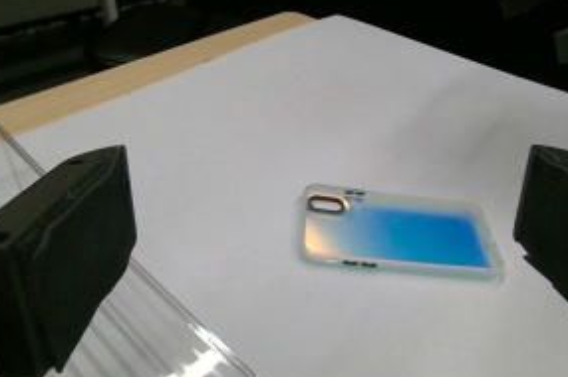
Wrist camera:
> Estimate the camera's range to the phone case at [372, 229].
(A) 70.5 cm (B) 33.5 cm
(B)
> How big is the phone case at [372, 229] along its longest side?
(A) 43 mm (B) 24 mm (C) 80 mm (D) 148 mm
(D)
